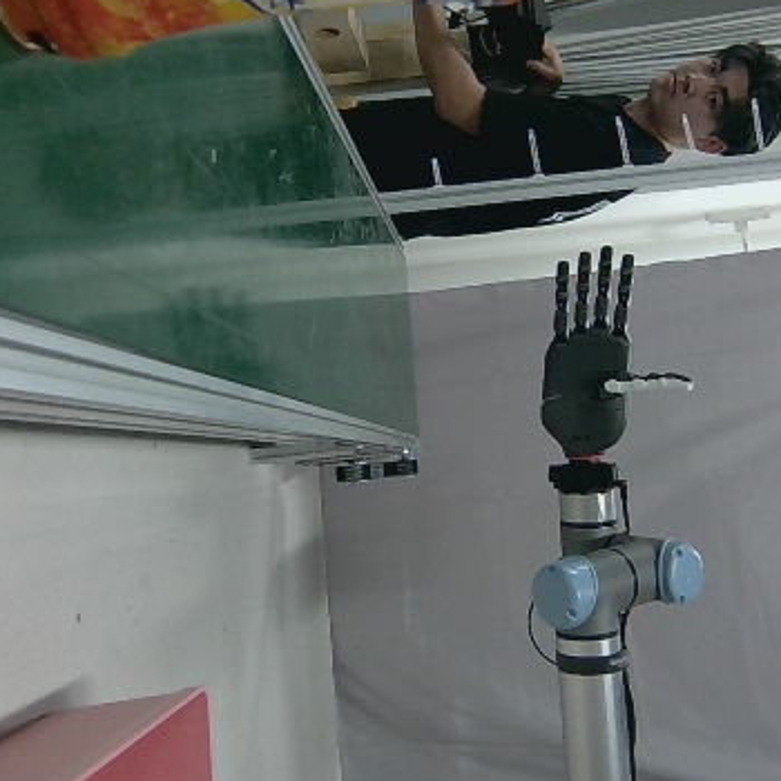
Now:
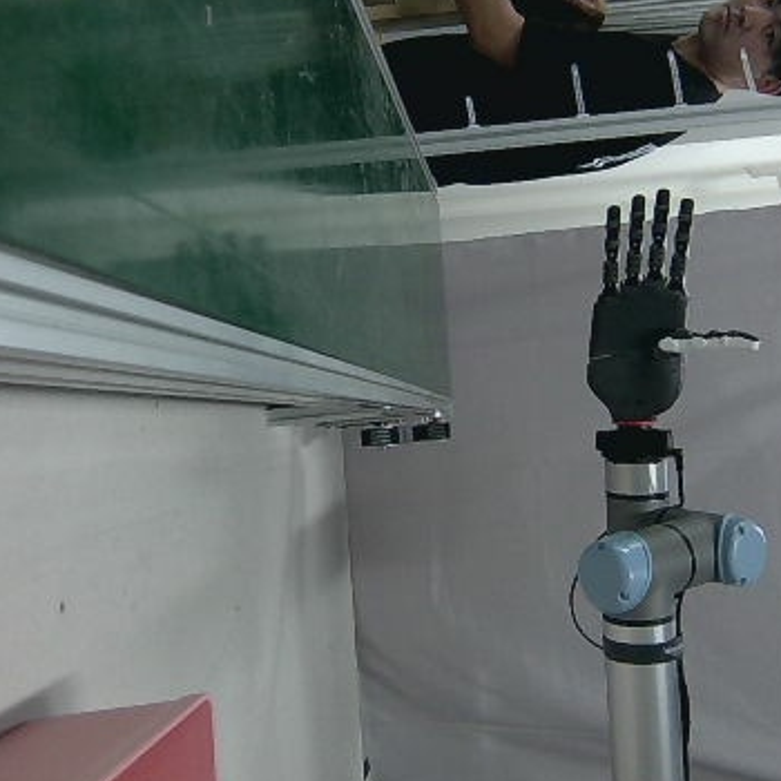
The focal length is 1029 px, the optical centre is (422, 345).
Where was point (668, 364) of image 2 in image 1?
[613, 404]
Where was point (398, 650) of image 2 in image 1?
[373, 675]
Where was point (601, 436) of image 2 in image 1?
[553, 469]
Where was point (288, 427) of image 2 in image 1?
[270, 465]
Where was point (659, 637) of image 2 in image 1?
[605, 650]
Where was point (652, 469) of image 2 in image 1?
[600, 499]
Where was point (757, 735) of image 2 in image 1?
[708, 749]
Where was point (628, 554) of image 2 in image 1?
[576, 575]
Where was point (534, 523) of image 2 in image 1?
[498, 553]
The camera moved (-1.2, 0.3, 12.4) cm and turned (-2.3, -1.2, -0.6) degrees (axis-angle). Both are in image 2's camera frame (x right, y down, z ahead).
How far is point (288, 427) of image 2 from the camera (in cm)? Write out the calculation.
Match in image 1: (270, 465)
Lens distortion: small
Without the rotation = (270, 465) rotated by (2.3, 1.2, 0.6) degrees = (291, 422)
Disparity in y = 422 - 427 = -5 px, too small to triangulate
Depth: about 125.6 cm
